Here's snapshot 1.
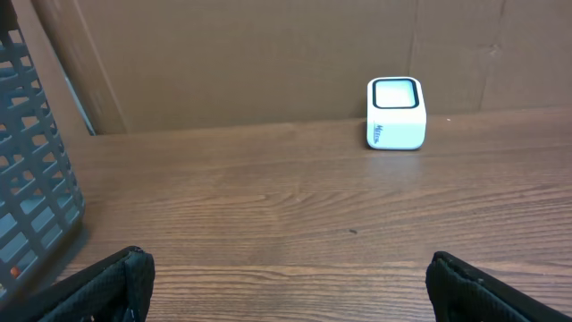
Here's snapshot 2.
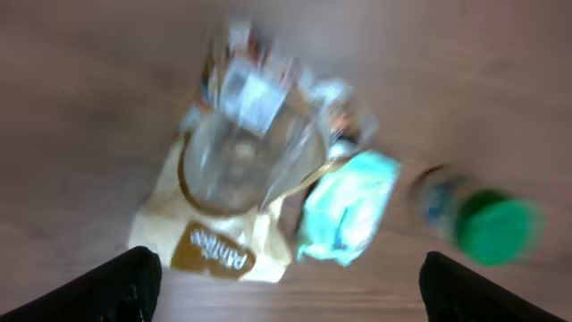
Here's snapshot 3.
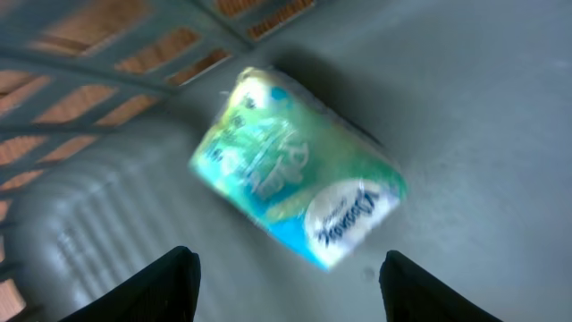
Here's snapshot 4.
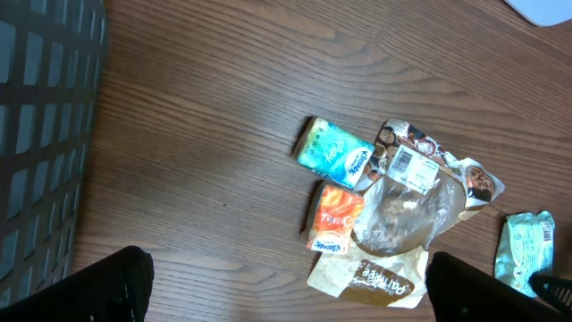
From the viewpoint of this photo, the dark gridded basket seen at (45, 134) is 0.178 m away.
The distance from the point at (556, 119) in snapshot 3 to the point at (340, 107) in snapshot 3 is 0.093 m.
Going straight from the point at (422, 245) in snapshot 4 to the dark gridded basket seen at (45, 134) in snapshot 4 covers 0.382 m.
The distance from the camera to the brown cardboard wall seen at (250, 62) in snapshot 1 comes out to 0.582 m.
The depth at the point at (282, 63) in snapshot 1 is 0.576 m.
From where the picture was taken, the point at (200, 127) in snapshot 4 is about 0.304 m away.
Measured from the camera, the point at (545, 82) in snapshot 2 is 0.306 m away.
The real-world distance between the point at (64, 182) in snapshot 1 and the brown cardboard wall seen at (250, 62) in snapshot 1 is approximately 0.389 m.
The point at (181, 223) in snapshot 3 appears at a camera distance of 0.165 m.
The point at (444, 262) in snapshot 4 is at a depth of 0.087 m.
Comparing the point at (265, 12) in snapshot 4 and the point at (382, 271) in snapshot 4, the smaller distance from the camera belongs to the point at (265, 12) in snapshot 4.
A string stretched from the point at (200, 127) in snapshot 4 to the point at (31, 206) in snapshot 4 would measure 0.157 m.
